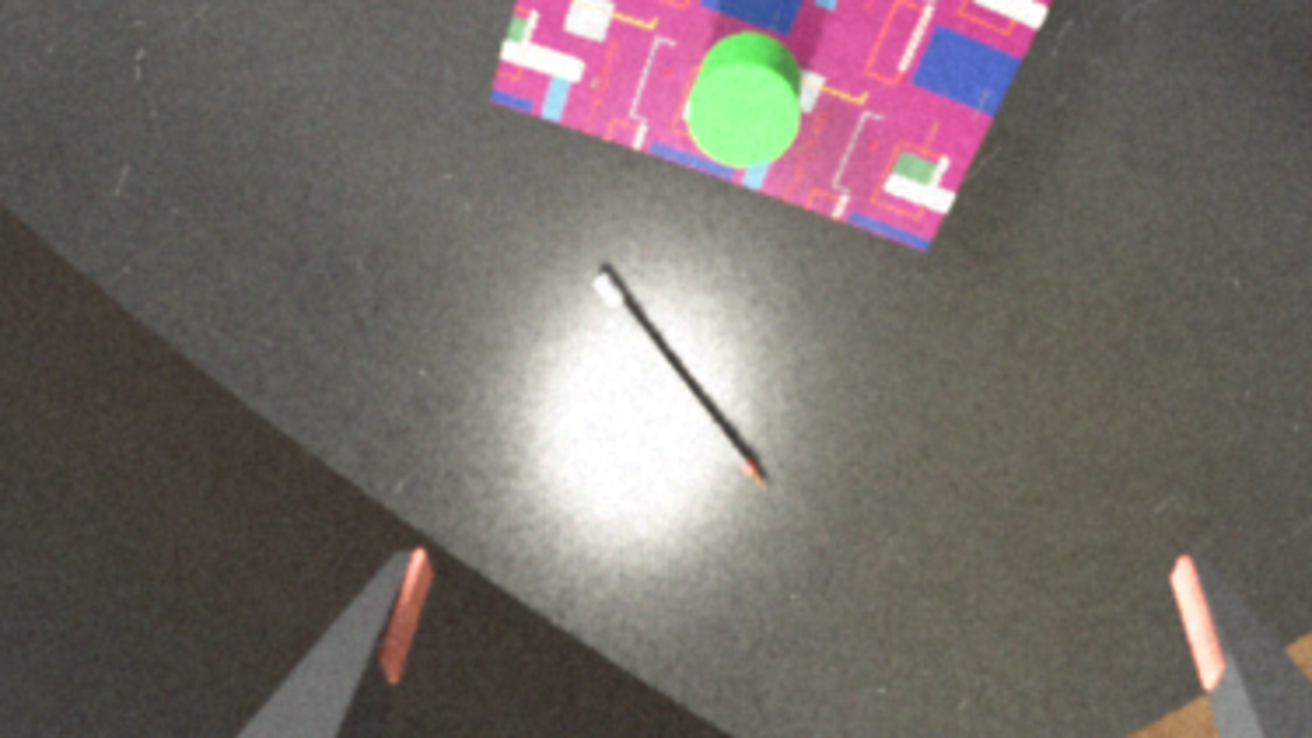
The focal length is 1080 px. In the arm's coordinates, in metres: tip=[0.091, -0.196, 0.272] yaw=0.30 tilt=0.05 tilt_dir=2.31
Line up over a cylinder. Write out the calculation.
Cylinder: pixel (746, 99)
Spot straight below the gripper: (824, 14)
Gap right in the image ≈ -0.026 m
Gap up in the image ≈ -0.020 m
Image right, in the arm's axes = (cos(yaw), sin(yaw)) = (cos(0.30), sin(0.30)) = (0.955, 0.296)
Image up, in the arm's axes = (-sin(yaw), cos(yaw)) = (-0.296, 0.955)
Move = gap right * image right + gap up * image up = -0.026 * (0.955, 0.296) + (-0.020) * (-0.296, 0.955) = (-0.019, -0.027) m
Goal = tip + move = (0.091, -0.196) + (-0.019, -0.027) = (0.072, -0.223) m
Distance to move = sqrt((-0.019)^2 + (-0.027)^2) = 0.033 m
Lined up already (within 0.02 m)? 0.033 >= 0.02, so no
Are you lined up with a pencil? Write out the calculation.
Pencil: pixel (676, 375)
Spot straight below the gripper: (824, 14)
Gap right in the image ≈ -0.067 m
Gap up in the image ≈ -0.177 m
Image right, in the arm's axes = (cos(yaw), sin(yaw)) = (cos(0.30), sin(0.30)) = (0.955, 0.296)
Image up, in the arm's axes = (-sin(yaw), cos(yaw)) = (-0.296, 0.955)
Move = gap right * image right + gap up * image up = -0.067 * (0.955, 0.296) + (-0.177) * (-0.296, 0.955) = (-0.012, -0.189) m
Goal = tip + move = (0.091, -0.196) + (-0.012, -0.189) = (0.079, -0.385) m
Distance to move = sqrt((-0.012)^2 + (-0.189)^2) = 0.189 m
Lined up (within 0.02 m)? 0.189 >= 0.02, so no
